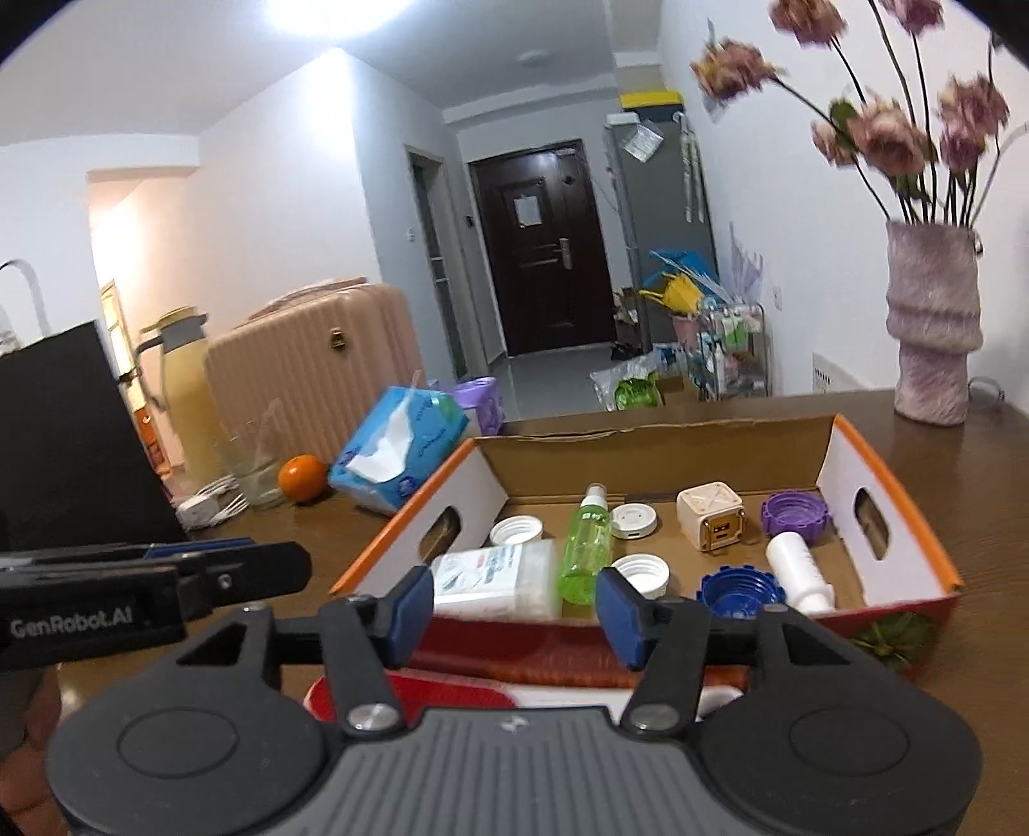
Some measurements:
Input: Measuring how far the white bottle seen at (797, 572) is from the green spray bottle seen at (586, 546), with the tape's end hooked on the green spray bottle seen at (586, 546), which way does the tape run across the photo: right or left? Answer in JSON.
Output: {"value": "right"}
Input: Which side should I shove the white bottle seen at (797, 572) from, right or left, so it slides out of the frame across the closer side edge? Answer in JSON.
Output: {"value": "left"}
